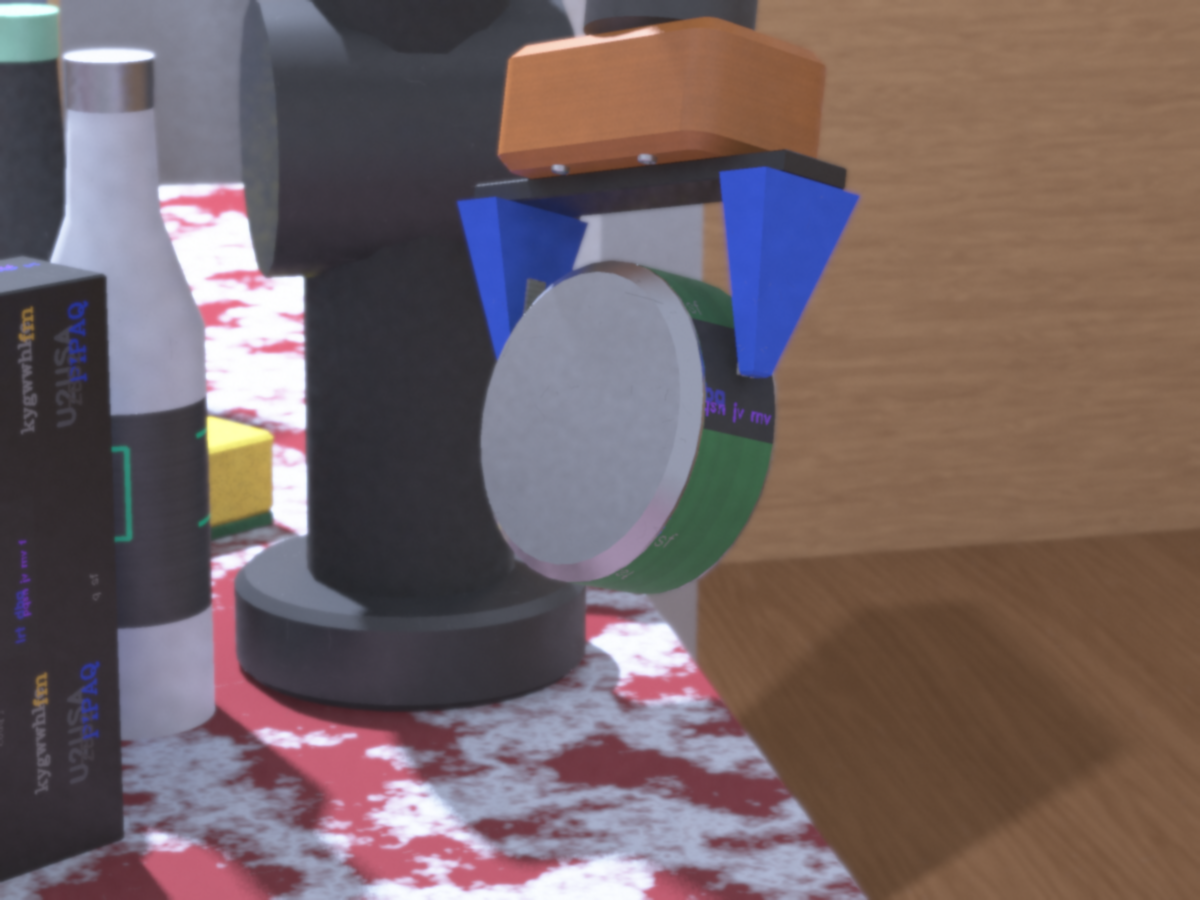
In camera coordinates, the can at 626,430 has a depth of 32.3 inches.
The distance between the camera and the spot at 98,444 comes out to 38.4 inches.
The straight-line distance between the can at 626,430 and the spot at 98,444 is 8.8 inches.
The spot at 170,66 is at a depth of 155.9 inches.
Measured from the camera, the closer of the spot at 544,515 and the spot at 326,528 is the spot at 544,515.
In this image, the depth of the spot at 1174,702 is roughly 149.7 inches.
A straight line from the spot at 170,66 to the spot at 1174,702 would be 56.8 inches long.
